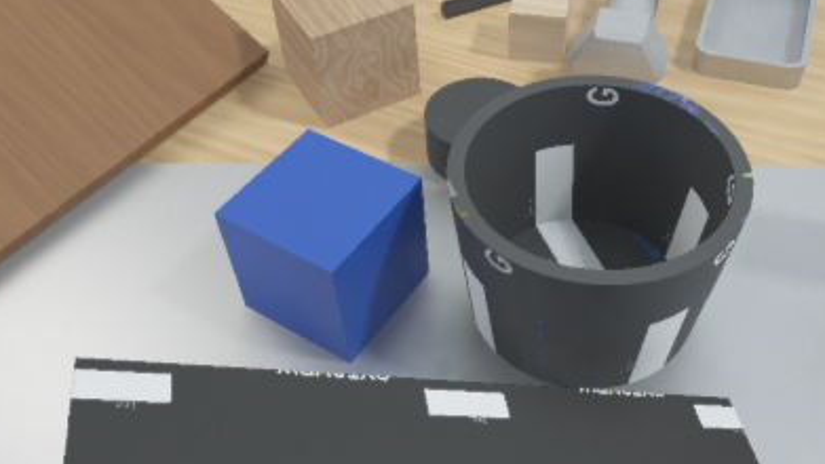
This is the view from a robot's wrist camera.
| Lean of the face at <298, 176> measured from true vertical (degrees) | 90° |
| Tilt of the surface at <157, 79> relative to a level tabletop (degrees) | 26° |
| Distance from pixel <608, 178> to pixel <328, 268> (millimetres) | 99 millimeters |
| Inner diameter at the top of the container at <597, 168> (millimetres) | 70 millimeters |
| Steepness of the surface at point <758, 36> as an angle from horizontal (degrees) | 0° |
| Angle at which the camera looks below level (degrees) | 47° |
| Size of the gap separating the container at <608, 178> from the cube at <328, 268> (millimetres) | 10 millimeters |
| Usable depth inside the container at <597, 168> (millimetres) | 50 millimeters |
